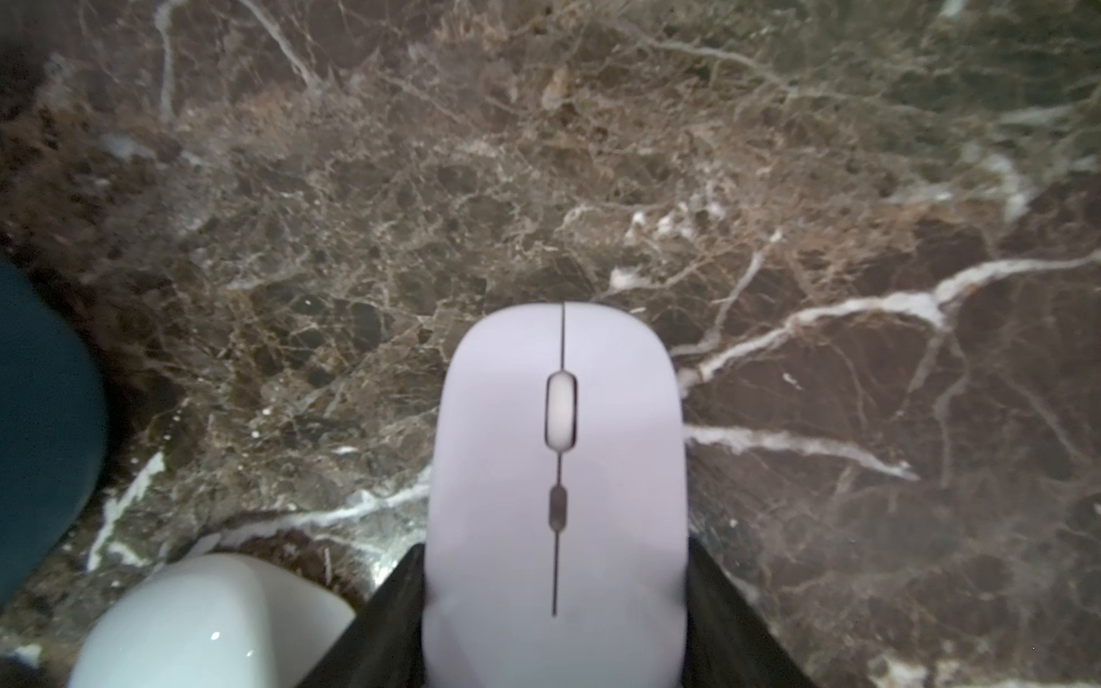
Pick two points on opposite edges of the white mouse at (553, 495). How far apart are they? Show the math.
Real size ≈ 5.5 cm
Edges: (430, 495), (686, 495)
Apparent size = 686 - 430 = 256 px
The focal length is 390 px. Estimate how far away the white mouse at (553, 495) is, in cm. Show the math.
Depth = focal length · real size / apparent size = 390 · 5.5 / 256 = 8.4 cm
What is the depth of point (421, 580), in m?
0.083
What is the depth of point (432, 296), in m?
0.114
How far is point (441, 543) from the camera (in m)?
0.080
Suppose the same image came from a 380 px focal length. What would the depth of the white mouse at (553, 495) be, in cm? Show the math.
Depth = focal length · real size / apparent size = 380 · 5.5 / 256 = 8.2 cm
